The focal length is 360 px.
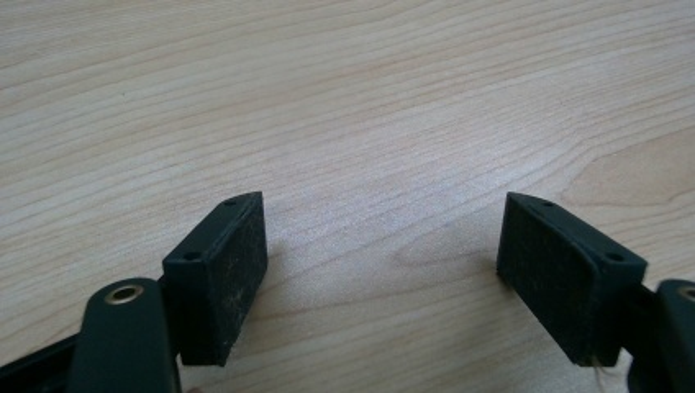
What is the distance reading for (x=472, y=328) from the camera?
120 millimetres

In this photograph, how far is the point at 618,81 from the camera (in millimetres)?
158

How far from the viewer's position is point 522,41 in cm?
16.8

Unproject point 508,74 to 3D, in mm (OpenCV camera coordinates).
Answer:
(73, -55, 160)

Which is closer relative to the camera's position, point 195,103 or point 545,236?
point 545,236

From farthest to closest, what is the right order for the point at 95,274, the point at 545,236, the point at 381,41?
the point at 381,41
the point at 95,274
the point at 545,236

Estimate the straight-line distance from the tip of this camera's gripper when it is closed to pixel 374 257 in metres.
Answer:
0.021

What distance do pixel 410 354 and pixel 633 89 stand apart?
0.152 m

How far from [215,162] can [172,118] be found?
2.9 cm

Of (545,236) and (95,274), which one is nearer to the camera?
(545,236)

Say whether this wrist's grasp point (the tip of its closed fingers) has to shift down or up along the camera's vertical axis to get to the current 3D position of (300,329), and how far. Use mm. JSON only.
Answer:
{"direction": "down", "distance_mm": 35}

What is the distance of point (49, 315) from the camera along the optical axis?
0.112 metres

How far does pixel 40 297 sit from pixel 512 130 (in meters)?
0.181

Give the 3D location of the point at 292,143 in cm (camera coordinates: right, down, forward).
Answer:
(-2.2, -2.2, 14.4)

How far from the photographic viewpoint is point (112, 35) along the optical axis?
0.523 feet

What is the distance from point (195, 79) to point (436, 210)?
0.386 ft

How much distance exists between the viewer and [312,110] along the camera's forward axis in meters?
0.153

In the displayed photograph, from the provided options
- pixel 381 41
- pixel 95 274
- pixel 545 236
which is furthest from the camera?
pixel 381 41

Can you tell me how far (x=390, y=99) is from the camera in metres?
0.152

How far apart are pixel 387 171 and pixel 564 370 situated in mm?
88

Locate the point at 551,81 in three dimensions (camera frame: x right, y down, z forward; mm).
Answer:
(91, -52, 158)

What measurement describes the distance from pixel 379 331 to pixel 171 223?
3.21 inches

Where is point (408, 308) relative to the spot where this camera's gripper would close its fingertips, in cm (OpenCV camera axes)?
(1.1, 3.1, 0.8)

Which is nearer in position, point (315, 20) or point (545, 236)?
point (545, 236)

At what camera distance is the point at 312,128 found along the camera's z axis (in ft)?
0.485

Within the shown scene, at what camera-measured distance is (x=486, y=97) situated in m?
0.154

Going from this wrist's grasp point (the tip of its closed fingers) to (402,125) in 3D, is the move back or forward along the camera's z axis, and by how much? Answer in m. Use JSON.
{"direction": "forward", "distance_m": 0.034}
